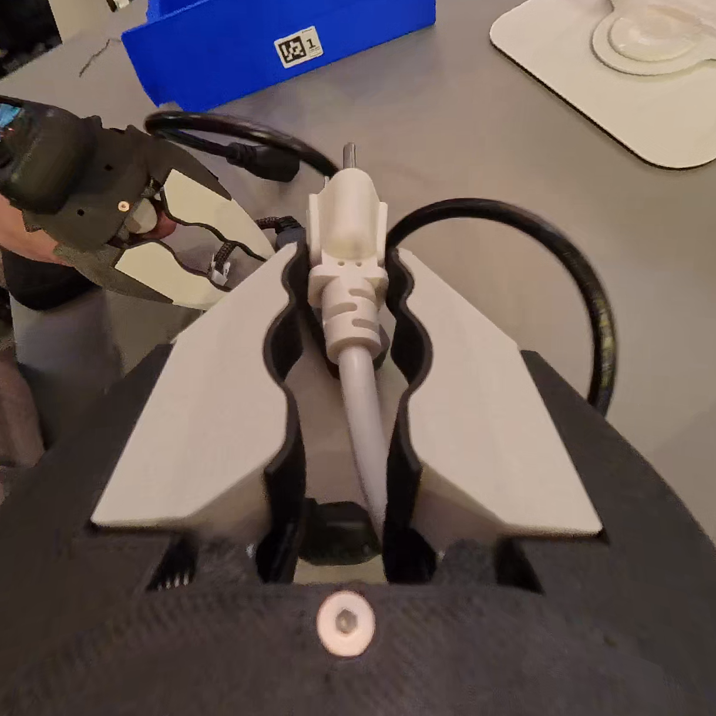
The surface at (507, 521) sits seven centimetres from the camera.
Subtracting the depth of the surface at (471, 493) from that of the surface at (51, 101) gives forty-six centimetres.
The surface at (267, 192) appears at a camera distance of forty centimetres.
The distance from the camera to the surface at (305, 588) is six centimetres.
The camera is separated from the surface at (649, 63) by thirty-four centimetres.
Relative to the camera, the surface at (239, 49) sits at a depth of forty centimetres.
